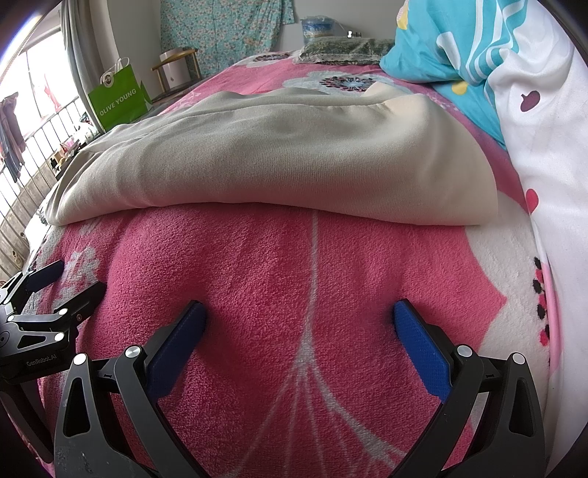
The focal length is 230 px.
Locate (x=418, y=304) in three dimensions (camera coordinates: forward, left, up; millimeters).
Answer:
(115, -73, -37)

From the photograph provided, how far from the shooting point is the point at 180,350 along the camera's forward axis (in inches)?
3.28

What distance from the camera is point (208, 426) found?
7.8 centimetres

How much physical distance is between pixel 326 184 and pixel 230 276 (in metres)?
0.076

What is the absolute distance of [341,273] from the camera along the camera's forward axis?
0.127 m

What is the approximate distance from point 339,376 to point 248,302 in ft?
0.199

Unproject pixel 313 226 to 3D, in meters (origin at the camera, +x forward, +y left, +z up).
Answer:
(0.144, -0.014, 0.009)

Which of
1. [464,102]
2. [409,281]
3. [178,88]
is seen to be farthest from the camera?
[178,88]

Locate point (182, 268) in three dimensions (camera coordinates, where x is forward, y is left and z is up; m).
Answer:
(0.125, 0.065, -0.016)

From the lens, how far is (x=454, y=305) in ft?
0.365

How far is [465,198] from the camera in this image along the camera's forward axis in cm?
12.1

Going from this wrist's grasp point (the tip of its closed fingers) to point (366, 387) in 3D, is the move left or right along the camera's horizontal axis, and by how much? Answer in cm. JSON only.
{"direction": "right", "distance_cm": 3.5}

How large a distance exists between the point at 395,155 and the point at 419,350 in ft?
0.337

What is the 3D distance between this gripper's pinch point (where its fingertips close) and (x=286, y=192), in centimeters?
6.5

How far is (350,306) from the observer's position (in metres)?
0.116

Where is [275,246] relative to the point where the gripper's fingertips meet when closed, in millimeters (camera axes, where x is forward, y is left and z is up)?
(7, 11, 34)

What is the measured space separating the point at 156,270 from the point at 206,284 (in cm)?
3.6

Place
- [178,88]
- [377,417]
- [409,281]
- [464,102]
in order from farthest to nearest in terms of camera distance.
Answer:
[178,88]
[464,102]
[409,281]
[377,417]

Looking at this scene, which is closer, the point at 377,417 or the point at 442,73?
the point at 377,417

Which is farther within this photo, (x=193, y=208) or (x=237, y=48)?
(x=237, y=48)

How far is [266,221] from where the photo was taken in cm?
14.7

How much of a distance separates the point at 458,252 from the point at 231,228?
0.160 meters

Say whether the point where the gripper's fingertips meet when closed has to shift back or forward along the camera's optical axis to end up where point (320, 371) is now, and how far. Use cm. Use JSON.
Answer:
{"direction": "back", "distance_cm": 3.2}

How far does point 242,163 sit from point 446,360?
13.8 centimetres

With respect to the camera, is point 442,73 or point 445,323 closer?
point 445,323

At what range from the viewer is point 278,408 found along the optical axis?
8.7 cm

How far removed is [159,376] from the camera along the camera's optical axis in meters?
0.063
